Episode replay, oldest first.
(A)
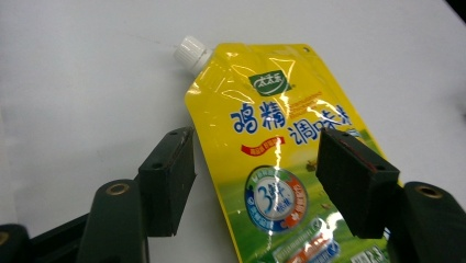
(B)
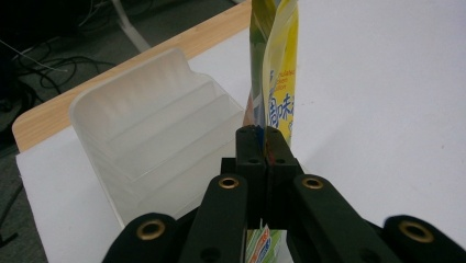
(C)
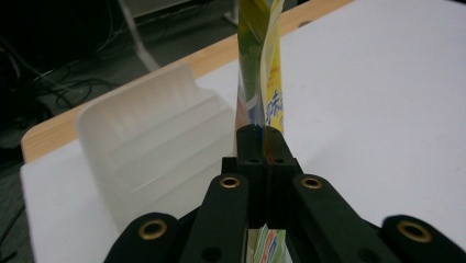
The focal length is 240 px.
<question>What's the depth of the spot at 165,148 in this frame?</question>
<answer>Close to 26.6 cm.</answer>
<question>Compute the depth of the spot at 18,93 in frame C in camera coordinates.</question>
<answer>Around 128.0 cm.</answer>
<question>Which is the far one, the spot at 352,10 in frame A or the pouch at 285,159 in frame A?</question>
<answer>Probably the spot at 352,10 in frame A.</answer>
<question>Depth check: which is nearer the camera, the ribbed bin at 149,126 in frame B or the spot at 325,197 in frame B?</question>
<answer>The spot at 325,197 in frame B, it seems.</answer>
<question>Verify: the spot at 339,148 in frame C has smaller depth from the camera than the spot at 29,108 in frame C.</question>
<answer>Yep</answer>
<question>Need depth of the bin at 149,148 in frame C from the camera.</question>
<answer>26.3 cm, roughly.</answer>
